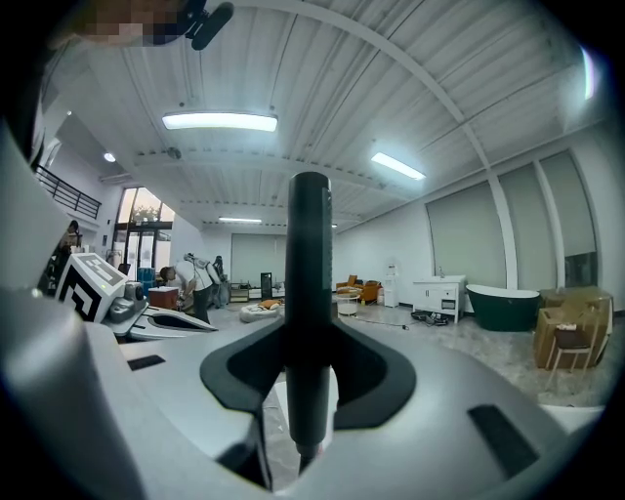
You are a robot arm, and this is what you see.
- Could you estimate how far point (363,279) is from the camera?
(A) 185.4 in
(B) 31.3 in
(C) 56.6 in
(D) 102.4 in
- (A) 185.4 in
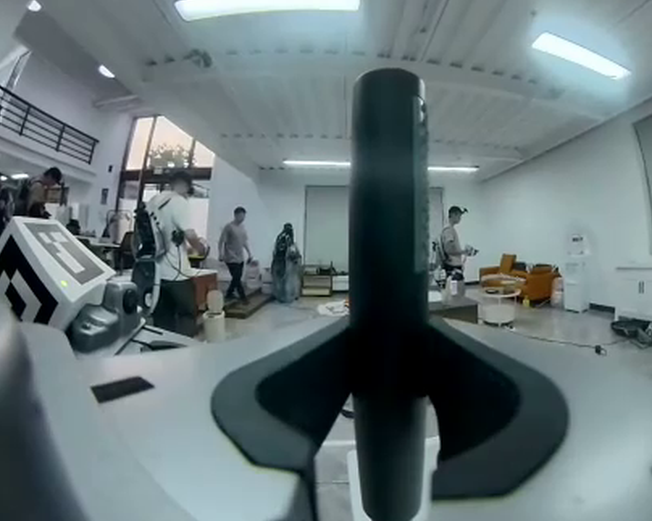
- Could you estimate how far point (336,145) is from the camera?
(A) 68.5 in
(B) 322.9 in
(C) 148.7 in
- (C) 148.7 in
